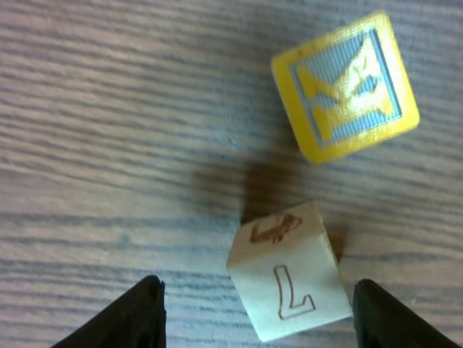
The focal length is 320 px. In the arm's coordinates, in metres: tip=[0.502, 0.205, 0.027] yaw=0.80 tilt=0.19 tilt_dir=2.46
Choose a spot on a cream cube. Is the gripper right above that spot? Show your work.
Cream cube: at (281, 261)
Going straight down, the gripper lands at: (265, 294)
Error right in the image ≈ 0.004 m
Error up in the image ≈ 0.011 m
Image right, in the arm's axes = (cos(yaw), sin(yaw)) = (cos(0.80), sin(0.80)) = (0.697, 0.717)
Image up, in the arm's axes = (-sin(yaw), cos(yaw)) = (-0.717, 0.697)
Move = error right × image right + error up × image up = 0.004 × (0.697, 0.717) + 0.011 × (-0.717, 0.697) = (-0.005, 0.011) m
Target = tip + move = (0.502, 0.205) + (-0.005, 0.011) = (0.497, 0.216) m
Distance to move = √((-0.005)² + 0.011²) = 0.012 m
Lined up (within 0.02 m)? 0.012 < 0.02, so yes
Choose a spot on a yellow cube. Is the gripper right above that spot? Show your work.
Yellow cube: at (341, 77)
Going straight down, the gripper lands at: (265, 294)
Error right in the image ≈ 0.018 m
Error up in the image ≈ 0.062 m
Image right, in the arm's axes = (cos(yaw), sin(yaw)) = (cos(0.80), sin(0.80)) = (0.697, 0.717)
Image up, in the arm's axes = (-sin(yaw), cos(yaw)) = (-0.717, 0.697)
Move = error right × image right + error up × image up = 0.018 × (0.697, 0.717) + 0.062 × (-0.717, 0.697) = (-0.032, 0.056) m
Target = tip + move = (0.502, 0.205) + (-0.032, 0.056) = (0.470, 0.261) m
Distance to move = √((-0.032)² + 0.056²) = 0.064 m
Lined up (within 0.02 m)? 0.064 ≥ 0.02, so no
